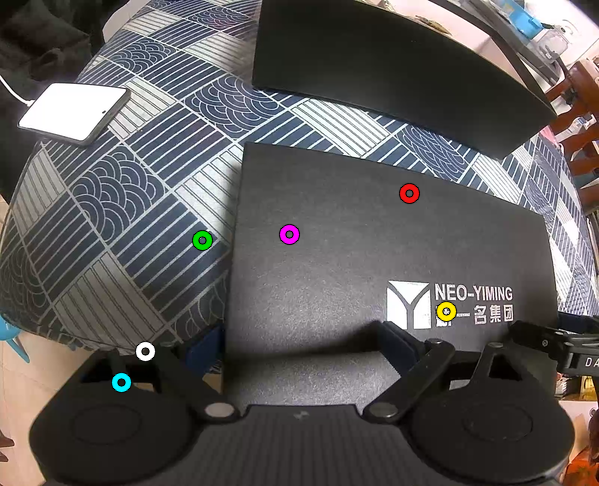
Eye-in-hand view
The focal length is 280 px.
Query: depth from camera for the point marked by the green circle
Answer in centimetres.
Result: Maybe 18.9 cm.
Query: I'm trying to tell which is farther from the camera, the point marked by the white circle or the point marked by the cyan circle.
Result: The point marked by the white circle, by depth.
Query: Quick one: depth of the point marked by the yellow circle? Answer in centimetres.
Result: I'd say 16.5 cm.
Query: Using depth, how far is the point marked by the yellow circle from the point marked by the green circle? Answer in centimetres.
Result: Looks like 17.3 cm.
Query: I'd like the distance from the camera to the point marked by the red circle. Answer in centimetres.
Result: It's 17.8 cm away.
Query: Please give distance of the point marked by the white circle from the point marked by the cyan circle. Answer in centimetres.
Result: My estimate is 11.7 cm.
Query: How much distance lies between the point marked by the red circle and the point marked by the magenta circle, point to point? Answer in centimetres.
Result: I'd say 9.1 cm.
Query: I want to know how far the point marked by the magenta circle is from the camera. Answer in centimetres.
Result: 15.4 cm, roughly.
